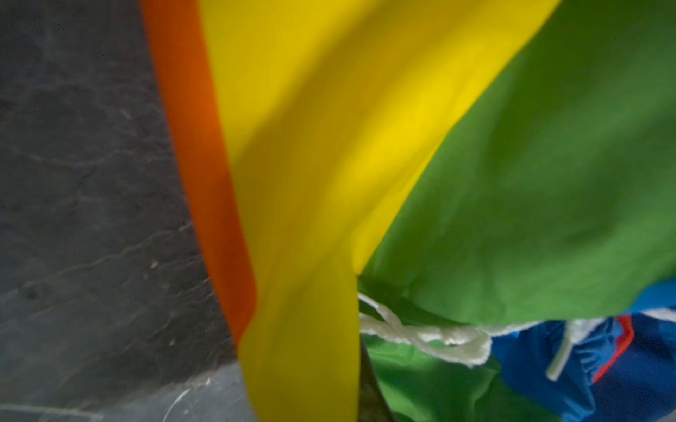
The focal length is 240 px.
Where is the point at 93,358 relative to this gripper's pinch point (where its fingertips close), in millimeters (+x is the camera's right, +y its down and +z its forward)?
(-74, -6, -22)

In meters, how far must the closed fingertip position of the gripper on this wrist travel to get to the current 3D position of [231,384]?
0.043

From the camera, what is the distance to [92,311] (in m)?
0.069

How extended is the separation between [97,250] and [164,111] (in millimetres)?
41

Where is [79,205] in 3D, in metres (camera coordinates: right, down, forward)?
(-0.068, 0.001, 0.062)

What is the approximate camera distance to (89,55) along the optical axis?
0.056 metres

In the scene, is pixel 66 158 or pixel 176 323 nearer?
pixel 66 158

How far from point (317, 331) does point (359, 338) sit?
1.3cm

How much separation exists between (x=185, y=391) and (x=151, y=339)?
0.081 ft

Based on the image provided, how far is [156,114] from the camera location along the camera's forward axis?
2.51 inches

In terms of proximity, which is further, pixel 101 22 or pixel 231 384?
pixel 231 384

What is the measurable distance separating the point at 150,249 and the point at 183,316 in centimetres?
2.5

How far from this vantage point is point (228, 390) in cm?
9.2

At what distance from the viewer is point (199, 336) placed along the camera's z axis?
83 mm

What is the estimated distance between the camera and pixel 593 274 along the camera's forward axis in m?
0.059

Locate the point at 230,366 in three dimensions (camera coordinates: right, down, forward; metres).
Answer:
(-0.041, 0.059, 0.090)

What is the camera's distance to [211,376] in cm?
8.8

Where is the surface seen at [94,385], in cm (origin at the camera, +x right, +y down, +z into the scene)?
(-7.6, 5.4, 7.4)

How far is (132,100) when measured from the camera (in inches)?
2.41

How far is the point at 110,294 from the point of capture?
7.0cm

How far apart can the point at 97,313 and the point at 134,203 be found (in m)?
0.033

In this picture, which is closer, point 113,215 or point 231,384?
point 113,215

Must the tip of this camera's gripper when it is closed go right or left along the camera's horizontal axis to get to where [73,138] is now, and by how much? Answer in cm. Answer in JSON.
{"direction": "left", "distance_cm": 6.5}
